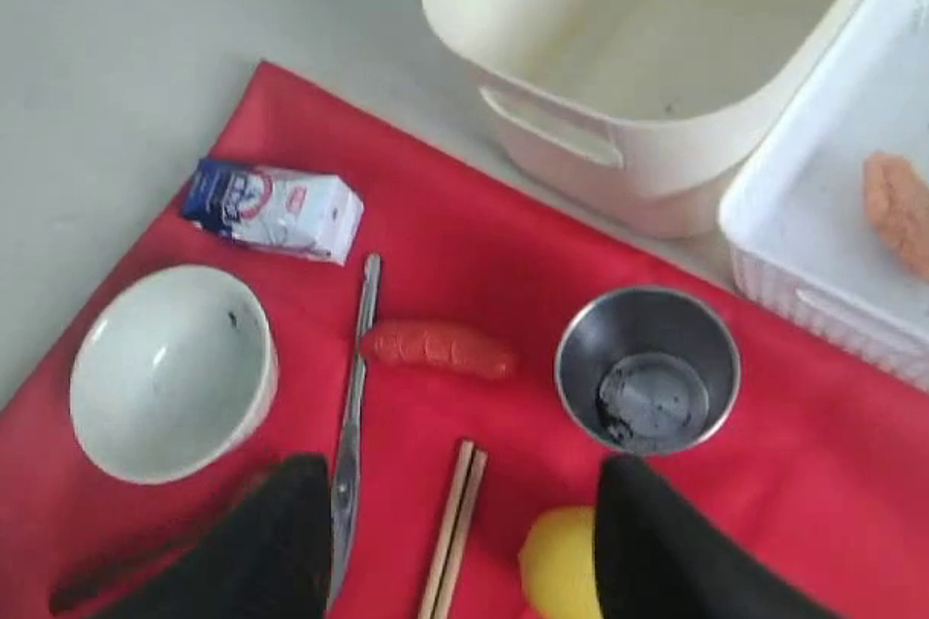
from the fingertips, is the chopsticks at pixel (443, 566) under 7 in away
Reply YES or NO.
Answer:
NO.
